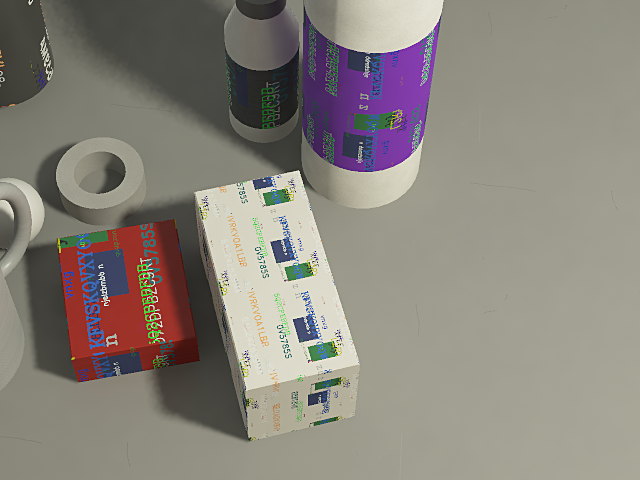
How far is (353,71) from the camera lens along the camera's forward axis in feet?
2.31

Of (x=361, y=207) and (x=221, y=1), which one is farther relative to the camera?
(x=221, y=1)

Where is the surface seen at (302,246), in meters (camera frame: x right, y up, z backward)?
(-0.010, -0.004, -0.720)

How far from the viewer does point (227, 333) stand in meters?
0.71

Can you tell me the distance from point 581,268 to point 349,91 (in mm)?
191

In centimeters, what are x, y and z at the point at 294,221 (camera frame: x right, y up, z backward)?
(-1.4, 1.0, -72.8)

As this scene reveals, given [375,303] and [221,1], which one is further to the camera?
[221,1]

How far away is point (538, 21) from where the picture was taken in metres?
0.90

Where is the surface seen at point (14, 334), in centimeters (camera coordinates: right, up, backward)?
(-17.3, -5.3, -73.3)

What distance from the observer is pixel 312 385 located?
0.69 m

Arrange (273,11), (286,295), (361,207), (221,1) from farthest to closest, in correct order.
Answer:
(221,1) → (361,207) → (273,11) → (286,295)

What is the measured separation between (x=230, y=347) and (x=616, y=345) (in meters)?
0.23

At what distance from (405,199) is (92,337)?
8.61 inches

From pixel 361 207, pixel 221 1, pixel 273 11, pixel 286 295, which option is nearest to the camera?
pixel 286 295

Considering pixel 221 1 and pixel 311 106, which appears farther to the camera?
pixel 221 1

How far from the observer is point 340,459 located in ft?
2.38

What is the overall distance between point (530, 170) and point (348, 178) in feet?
0.41

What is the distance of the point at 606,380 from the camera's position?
75.5 centimetres

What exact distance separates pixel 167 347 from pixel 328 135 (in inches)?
6.11

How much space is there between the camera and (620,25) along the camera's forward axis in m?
0.90

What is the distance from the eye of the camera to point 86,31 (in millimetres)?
888

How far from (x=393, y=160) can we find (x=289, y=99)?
0.08 metres

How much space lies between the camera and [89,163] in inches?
32.19
